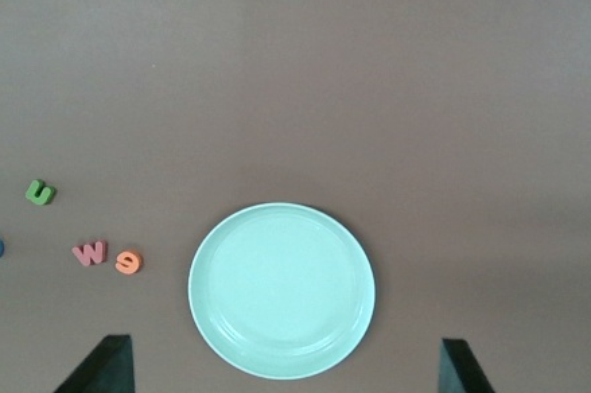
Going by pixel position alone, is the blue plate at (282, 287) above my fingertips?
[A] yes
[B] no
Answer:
[A]
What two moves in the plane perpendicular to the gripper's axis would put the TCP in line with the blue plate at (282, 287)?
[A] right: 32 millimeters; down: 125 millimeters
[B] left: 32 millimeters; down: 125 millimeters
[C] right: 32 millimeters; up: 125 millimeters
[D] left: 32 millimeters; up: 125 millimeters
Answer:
[B]
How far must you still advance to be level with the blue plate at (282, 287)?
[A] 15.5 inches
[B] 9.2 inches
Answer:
[A]
